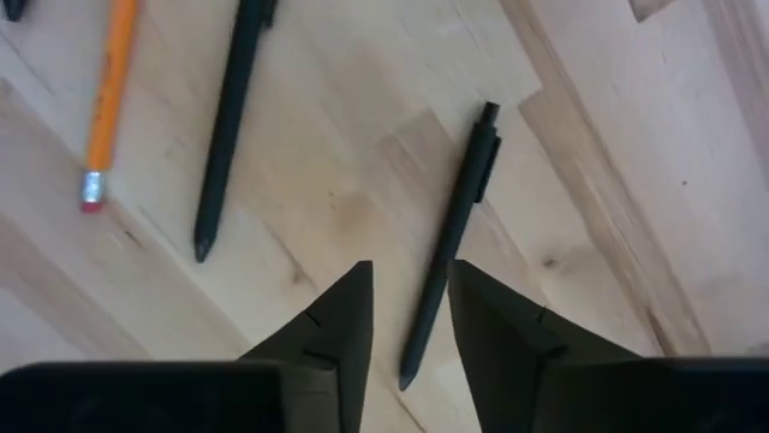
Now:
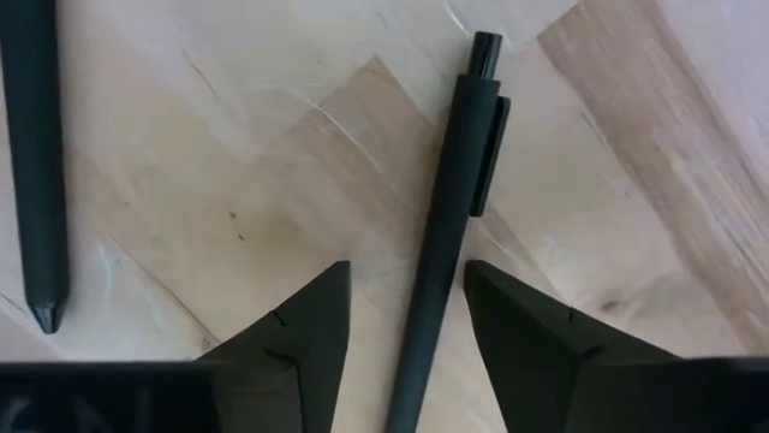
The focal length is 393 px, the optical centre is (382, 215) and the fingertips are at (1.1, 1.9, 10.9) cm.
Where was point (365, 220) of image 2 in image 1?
[411, 199]
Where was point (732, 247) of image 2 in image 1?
[616, 230]
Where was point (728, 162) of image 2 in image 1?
[614, 182]
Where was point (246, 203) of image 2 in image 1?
[341, 187]
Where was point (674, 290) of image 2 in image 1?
[586, 255]
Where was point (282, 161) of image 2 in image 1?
[368, 162]
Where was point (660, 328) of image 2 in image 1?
[577, 279]
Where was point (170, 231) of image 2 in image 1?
[291, 202]
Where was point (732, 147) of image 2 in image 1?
[616, 173]
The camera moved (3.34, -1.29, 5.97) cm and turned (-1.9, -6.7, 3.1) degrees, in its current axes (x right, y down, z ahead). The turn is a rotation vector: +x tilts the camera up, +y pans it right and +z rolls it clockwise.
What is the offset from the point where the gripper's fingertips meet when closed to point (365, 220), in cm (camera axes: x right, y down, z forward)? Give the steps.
Same point in image 1: (411, 199)
Lens distortion: small
Without the rotation = (411, 199) rotated by (1.9, 6.7, -3.1) degrees = (457, 183)
Shift in x = 457 - 365 = 92 px
Pixels from centre = 457 - 382 = 75 px
Depth = (focal length · move right - pixels from centre · move ahead) / shift = (393 · 3.34 - 75 · 5.97) / 92 = (1312.62 - 447.75) / 92 = 864.87 / 92 = 9.4 cm
Right of the camera = (x - centre x) · depth / focal length = (365 - 382) · 9.4 / 393 = -0.4 cm
Down from the camera = (y - centre y) · depth / focal length = (220 - 215) · 9.4 / 393 = 0.1 cm
Offset = (right, down, depth) - fingertips = (-0.4, 0.1, 9.4) - (1.1, 1.9, 10.9) = (-1.5, -1.8, -1.5) cm
Between the fingers? no
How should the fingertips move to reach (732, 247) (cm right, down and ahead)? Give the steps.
Same point in image 1: (616, 230)
Lens distortion: small
Without the rotation = (616, 230) rotated by (1.9, 6.7, -3.1) degrees = (683, 203)
Shift in x = 683 - 732 = -49 px
Pixels from centre = 683 - 382 = 301 px
Depth = (focal length · move right - pixels from centre · move ahead) / shift = (393 · 3.34 - 301 · 5.97) / (-49) = (1312.62 - 1796.97) / (-49) = -484.35 / (-49) = 9.9 cm
Right of the camera = (x - centre x) · depth / focal length = (732 - 382) · 9.9 / 393 = 8.8 cm
Down from the camera = (y - centre y) · depth / focal length = (247 - 215) · 9.9 / 393 = 0.8 cm
Offset = (right, down, depth) - fingertips = (8.8, 0.8, 9.9) - (1.1, 1.9, 10.9) = (7.7, -1.1, -1.0) cm
Between the fingers? no
